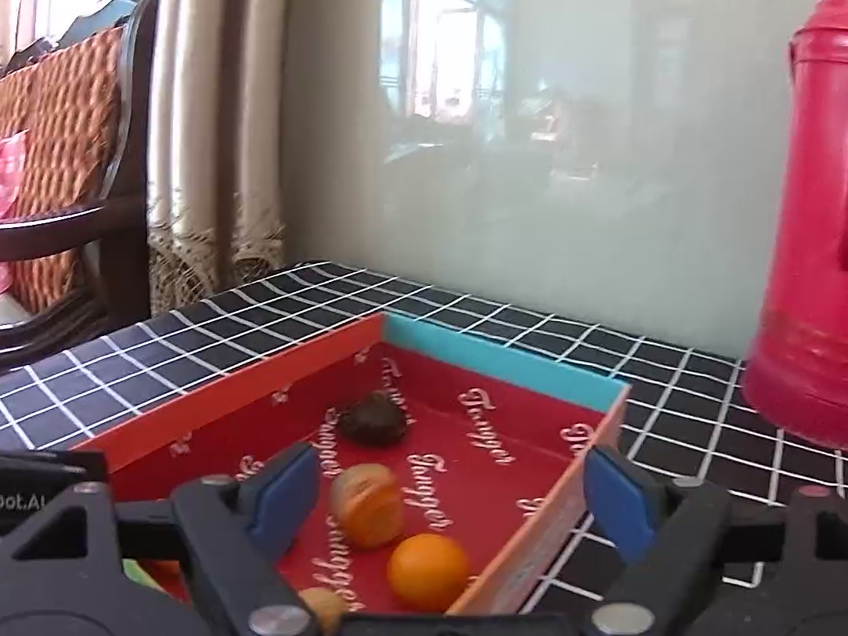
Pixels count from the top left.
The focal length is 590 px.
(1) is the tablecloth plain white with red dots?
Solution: no, it's black with white grid lines
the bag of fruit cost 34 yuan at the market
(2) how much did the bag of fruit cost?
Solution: 34 yuan
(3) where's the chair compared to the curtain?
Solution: the chair is next to the curtain, on its left.
(4) Which one is less deep in the scene, the orange at (x=429, y=572) or the dark fruit at (x=376, y=419)?
Solution: the orange
(5) Any idea how far the box at (x=468, y=350) is from the orange at (x=429, y=572) in cm? A rough figure will do. Don't use digits.
Solution: sixteen centimetres
(6) What's the minimum gripper opening that fits around the dark fruit at (x=376, y=419) in cm? A rough figure will do. Don't use digits.
Solution: four centimetres
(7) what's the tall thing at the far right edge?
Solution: a pinkish-red thermos flask
